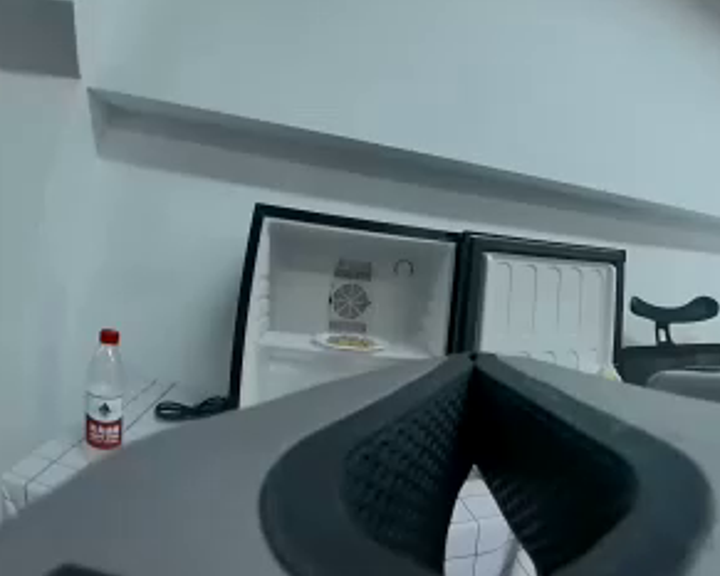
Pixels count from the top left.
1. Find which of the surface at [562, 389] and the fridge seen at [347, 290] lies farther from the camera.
The fridge seen at [347, 290].
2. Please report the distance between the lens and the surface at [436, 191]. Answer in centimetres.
Approximately 109.5 centimetres.
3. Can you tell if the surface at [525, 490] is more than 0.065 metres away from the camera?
Yes.
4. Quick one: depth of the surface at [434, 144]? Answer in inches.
Approximately 36.9 inches.
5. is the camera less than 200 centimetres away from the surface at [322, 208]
Yes.
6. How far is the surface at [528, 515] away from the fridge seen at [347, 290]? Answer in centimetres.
Approximately 83.1 centimetres.
